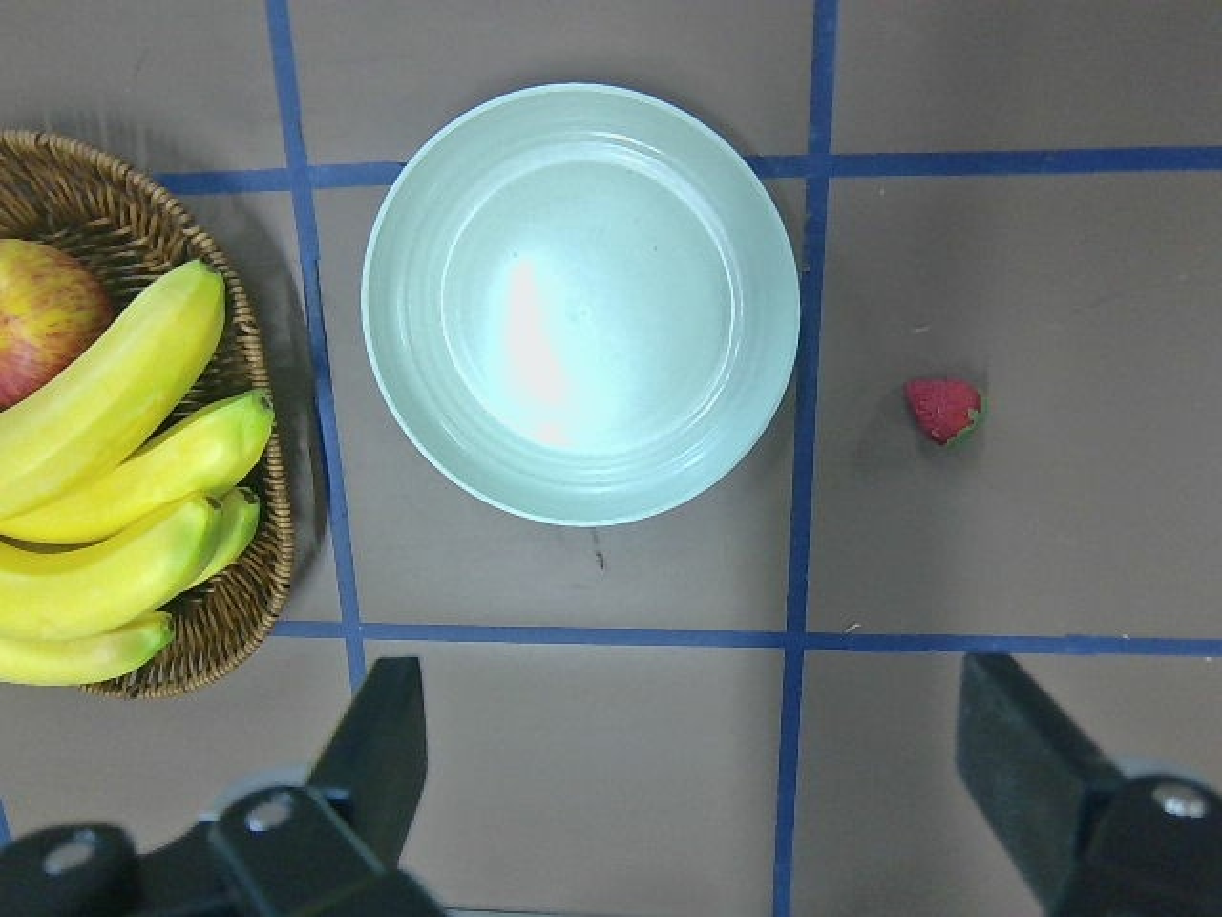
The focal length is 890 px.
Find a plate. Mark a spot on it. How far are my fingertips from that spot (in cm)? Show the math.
Where the fingertips would meet: pixel (690, 672), depth ~ 15.9 cm
Plate: pixel (581, 302), depth ~ 41.9 cm
Forward = object depth - fingertip depth = 41.9 - 15.9 = 26.0 cm
Right of the fingertips ~ -3.2 cm
Down from the fingertips ~ -11.1 cm
Straight-line distance = sqrt(forward**2 + right**2 + down**2) = sqrt(26.0**2 + (-3.2)**2 + (-11.1)**2) = 28.5 cm
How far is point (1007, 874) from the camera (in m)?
0.507
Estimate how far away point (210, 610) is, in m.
0.470
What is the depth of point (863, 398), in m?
0.429
